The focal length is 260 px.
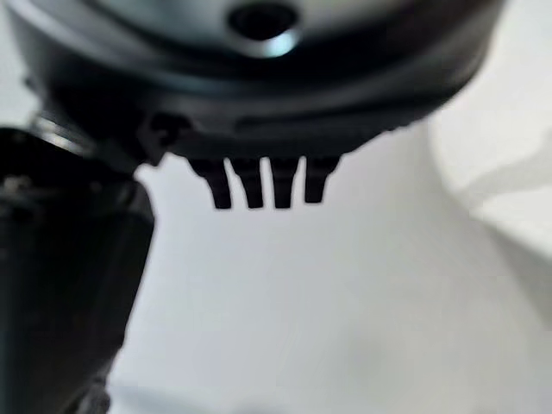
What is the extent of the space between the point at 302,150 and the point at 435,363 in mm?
471

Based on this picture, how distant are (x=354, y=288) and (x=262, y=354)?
0.195m

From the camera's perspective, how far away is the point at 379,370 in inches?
16.33

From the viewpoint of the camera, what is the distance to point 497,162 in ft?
0.778

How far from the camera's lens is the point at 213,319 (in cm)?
46.4

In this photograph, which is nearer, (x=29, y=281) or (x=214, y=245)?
(x=29, y=281)

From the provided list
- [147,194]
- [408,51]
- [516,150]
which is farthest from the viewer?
[516,150]

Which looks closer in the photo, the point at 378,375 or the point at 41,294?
the point at 41,294

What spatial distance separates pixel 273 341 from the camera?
0.445 metres

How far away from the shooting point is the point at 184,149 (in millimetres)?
79

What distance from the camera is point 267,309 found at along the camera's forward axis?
17.61 inches

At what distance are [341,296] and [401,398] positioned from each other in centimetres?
18.1

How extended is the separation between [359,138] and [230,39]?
0.042m

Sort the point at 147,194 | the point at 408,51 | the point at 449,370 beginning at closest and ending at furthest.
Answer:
1. the point at 408,51
2. the point at 147,194
3. the point at 449,370

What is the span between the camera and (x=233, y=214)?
0.456m

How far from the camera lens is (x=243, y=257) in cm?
45.4

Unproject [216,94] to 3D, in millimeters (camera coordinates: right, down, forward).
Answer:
(-12, -24, 52)

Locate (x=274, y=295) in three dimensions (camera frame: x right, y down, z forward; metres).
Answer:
(-0.001, 0.136, 0.446)

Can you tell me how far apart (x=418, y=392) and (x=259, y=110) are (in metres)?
0.513

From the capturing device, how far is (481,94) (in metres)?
0.277

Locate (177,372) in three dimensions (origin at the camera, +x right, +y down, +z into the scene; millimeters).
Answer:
(-180, 286, 477)

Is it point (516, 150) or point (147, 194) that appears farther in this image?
point (516, 150)

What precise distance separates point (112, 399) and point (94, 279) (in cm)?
62.1
